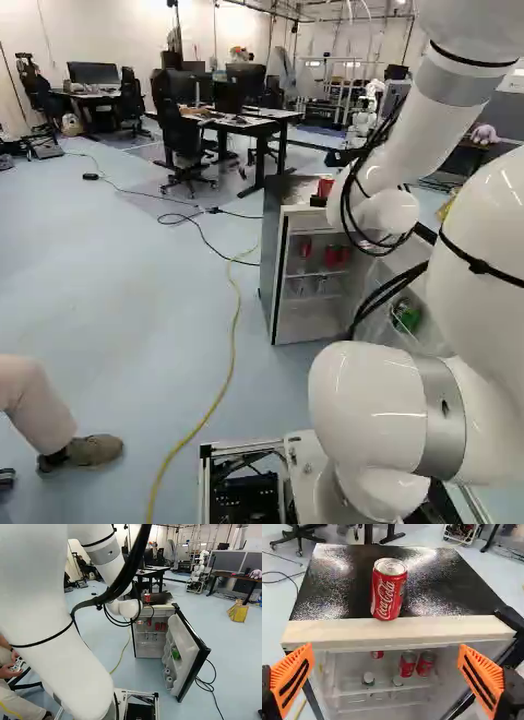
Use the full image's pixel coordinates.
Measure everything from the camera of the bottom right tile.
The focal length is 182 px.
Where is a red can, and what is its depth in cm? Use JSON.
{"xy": [388, 589], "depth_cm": 29.6}
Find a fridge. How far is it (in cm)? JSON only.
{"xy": [342, 582], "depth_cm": 42.6}
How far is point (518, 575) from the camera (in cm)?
230.3
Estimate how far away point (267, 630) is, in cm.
126.9
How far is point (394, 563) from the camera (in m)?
0.305
